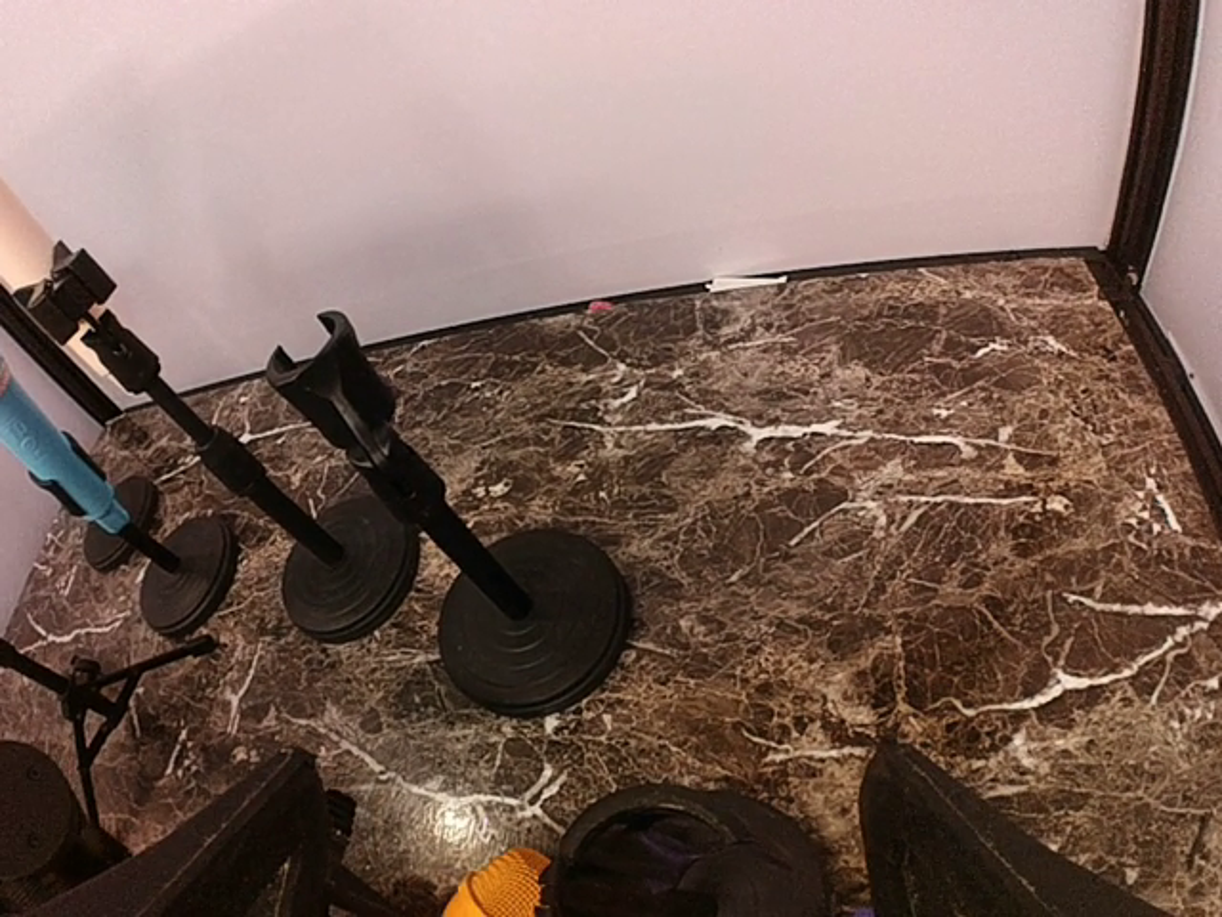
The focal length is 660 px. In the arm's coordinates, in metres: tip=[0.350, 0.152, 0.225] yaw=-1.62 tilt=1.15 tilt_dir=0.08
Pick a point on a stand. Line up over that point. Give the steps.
Stand: pixel (537, 612)
Going straight down, the gripper lands at: (724, 862)
Gap right in the picture ≈ -0.090 m
Gap up in the picture ≈ 0.138 m
Picture right, in the arm's axes = (cos(yaw), sin(yaw)) = (cos(-1.62), sin(-1.62)) = (-0.049, -0.999)
Picture up, in the arm's axes = (-sin(yaw), cos(yaw)) = (0.999, -0.049)
Move = gap right × picture right + gap up × picture up = -0.090 × (-0.049, -0.999) + 0.138 × (0.999, -0.049) = (0.142, 0.083) m
Target = tip + move = (0.350, 0.152) + (0.142, 0.083) = (0.492, 0.235) m
Length of the move = √(0.142² + 0.083²) = 0.164 m
Already lined up (within 0.02 m)? 0.164 ≥ 0.02, so no
